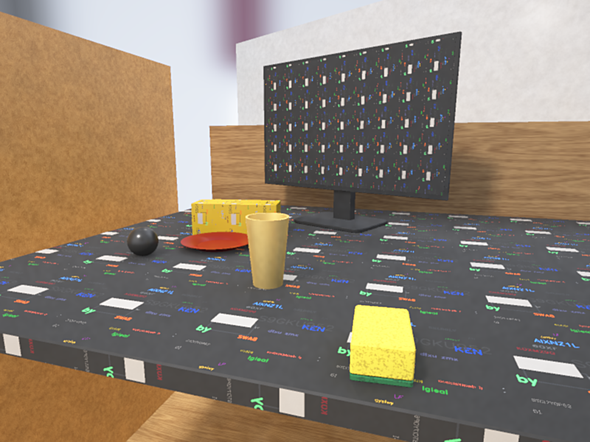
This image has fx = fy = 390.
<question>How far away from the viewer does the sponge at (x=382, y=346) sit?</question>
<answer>In this image, the depth of the sponge at (x=382, y=346) is roughly 34.3 cm.</answer>
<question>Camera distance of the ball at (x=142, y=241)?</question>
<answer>Seen from the camera, the ball at (x=142, y=241) lies at a depth of 71.8 cm.</answer>
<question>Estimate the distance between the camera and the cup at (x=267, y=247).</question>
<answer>The distance from the camera to the cup at (x=267, y=247) comes out to 56.0 cm.</answer>
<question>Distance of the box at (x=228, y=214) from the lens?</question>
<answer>Seen from the camera, the box at (x=228, y=214) lies at a depth of 88.6 cm.</answer>
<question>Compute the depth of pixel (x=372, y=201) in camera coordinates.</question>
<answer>The distance from the camera to pixel (x=372, y=201) comes out to 128.7 cm.</answer>
